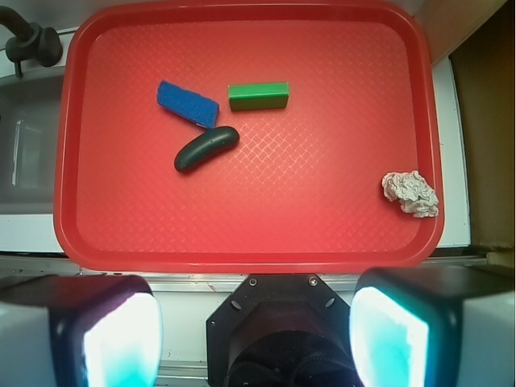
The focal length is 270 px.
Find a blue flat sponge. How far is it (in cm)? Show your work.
Position in the image: (186, 102)
Endpoints: (157, 92), (217, 117)
Size in the image = sqrt((217 - 157)^2 + (117 - 92)^2) = 65 px
Physical size: about 6.7 cm
Depth = focal length * physical size / size in the image = 270 * 6.7 / 65 = 27.8 cm
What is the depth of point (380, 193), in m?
0.280
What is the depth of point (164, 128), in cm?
28.8
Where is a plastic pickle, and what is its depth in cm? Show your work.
Position in the image: (205, 149)
Endpoints: (174, 164), (235, 130)
Size in the image = sqrt((235 - 174)^2 + (164 - 130)^2) = 70 px
Physical size: about 7.0 cm
Depth = focal length * physical size / size in the image = 270 * 7.0 / 70 = 27.0 cm
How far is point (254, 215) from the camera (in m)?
0.280
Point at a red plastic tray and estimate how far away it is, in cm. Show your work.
Position in the image: (241, 234)
Endpoints: (59, 137), (437, 137)
Size in the image = 437 - 59 = 378 px
Physical size: about 40.3 cm
Depth = focal length * physical size / size in the image = 270 * 40.3 / 378 = 28.8 cm
